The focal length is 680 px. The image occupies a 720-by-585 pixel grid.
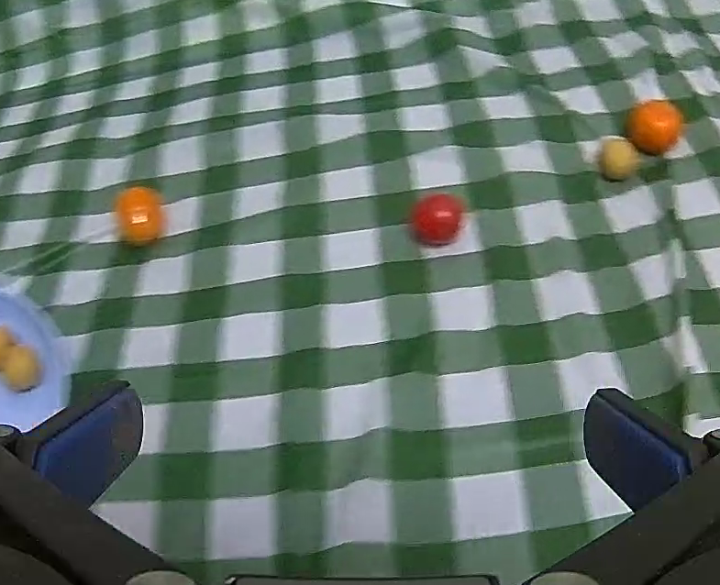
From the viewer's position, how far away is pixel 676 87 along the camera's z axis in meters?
0.464

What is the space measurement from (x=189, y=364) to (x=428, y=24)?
35.0cm

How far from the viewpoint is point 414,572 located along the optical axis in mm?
282

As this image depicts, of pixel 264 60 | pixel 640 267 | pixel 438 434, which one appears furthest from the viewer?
pixel 264 60

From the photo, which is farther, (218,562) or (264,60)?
(264,60)

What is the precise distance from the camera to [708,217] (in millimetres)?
388

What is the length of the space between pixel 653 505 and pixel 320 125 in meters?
0.450

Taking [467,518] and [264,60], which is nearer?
[467,518]

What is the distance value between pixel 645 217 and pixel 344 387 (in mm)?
209

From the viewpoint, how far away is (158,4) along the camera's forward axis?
0.601 m

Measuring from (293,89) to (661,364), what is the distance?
35.2 centimetres

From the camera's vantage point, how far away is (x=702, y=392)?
306 millimetres

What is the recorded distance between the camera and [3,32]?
60.7 cm

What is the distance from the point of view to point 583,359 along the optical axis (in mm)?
341

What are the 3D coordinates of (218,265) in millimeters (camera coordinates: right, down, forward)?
(-88, -16, 424)

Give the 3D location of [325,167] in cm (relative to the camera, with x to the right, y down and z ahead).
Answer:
(-2.4, -8.5, 46.6)

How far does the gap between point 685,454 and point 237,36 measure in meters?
0.577

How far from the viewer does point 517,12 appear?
0.545 m

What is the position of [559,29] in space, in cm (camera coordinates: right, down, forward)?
(16.7, -21.6, 52.6)

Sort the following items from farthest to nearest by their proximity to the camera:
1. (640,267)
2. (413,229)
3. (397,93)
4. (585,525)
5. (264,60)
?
(264,60)
(397,93)
(413,229)
(640,267)
(585,525)

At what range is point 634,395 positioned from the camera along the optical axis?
32.2 cm

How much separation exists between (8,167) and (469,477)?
0.442 m

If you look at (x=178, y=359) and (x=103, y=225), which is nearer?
(x=178, y=359)
